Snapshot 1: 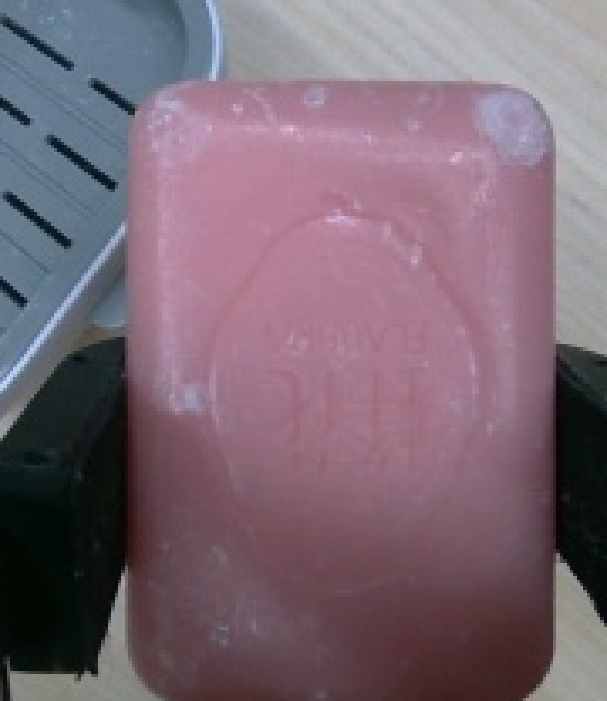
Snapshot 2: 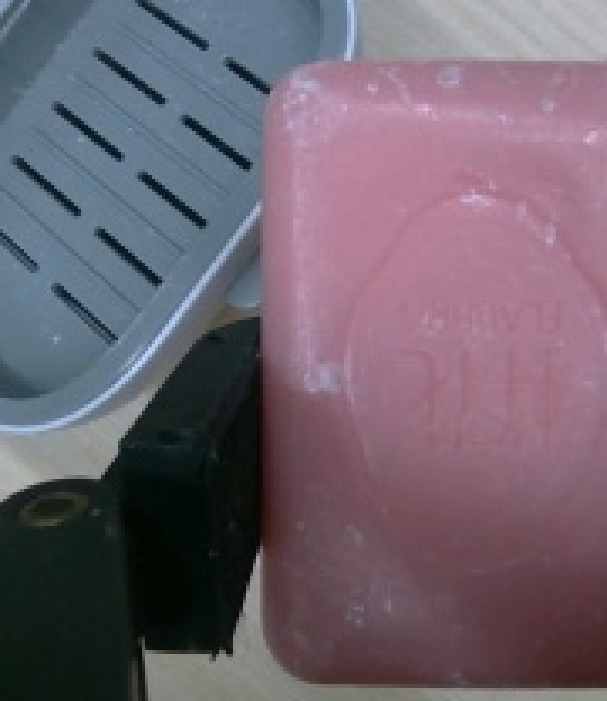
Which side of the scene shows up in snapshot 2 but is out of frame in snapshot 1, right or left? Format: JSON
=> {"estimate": "left"}
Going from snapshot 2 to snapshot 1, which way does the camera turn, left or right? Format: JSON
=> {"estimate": "right"}
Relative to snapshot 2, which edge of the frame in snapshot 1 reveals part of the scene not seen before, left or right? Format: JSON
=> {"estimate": "right"}
